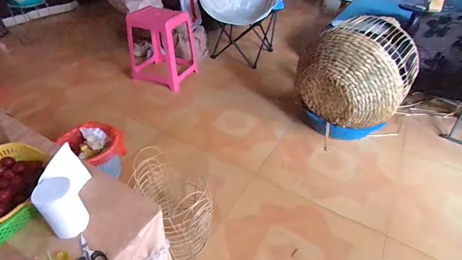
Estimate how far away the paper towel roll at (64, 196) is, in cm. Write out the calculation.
Edge pixels: (44, 169), (87, 227)
True size ≈ 16.6 cm
Size in pixels = √((87 - 44)² + (227 - 169)²) = 72 px
Focal length ≈ 270 px
Distance = focal length · true size / size in pixels = 270 · 16.6 / 72 = 62.2 cm
